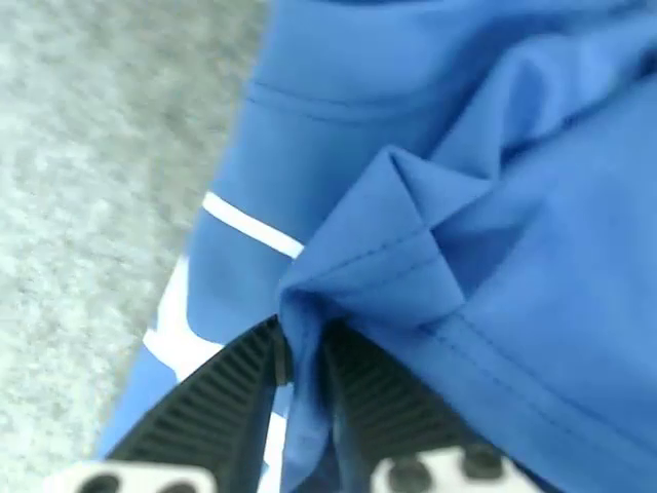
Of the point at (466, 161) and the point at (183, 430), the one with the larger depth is the point at (466, 161).
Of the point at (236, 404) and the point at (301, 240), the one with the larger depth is the point at (301, 240).
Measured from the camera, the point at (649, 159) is 12.4 centimetres away.
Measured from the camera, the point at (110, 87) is 13.7 centimetres away.
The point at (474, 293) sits 13.8 centimetres from the camera.
